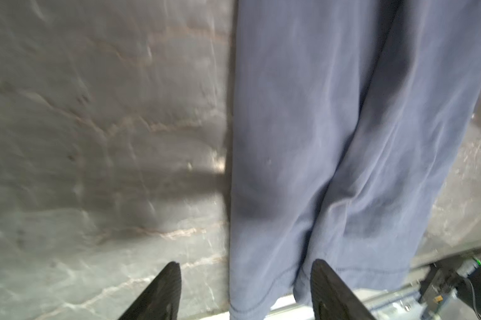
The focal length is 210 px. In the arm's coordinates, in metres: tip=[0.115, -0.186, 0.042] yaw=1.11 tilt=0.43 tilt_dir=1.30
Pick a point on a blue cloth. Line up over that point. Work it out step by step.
Blue cloth: at (363, 55)
Where the gripper would land: (218, 228)
Offset right in the picture ~ 0.075 m
Offset up in the picture ~ 0.089 m
Picture right, in the arm's axes = (cos(yaw), sin(yaw)) = (cos(1.11), sin(1.11)) = (0.445, 0.896)
Picture up, in the arm's axes = (-sin(yaw), cos(yaw)) = (-0.896, 0.445)
Move = offset right * picture right + offset up * picture up = 0.075 * (0.445, 0.896) + 0.089 * (-0.896, 0.445) = (-0.046, 0.107) m
Goal = tip + move = (0.115, -0.186) + (-0.046, 0.107) = (0.069, -0.079) m
Length of the move = sqrt((-0.046)**2 + 0.107**2) = 0.116 m
Lined up already (within 0.02 m)? 0.116 >= 0.02, so no
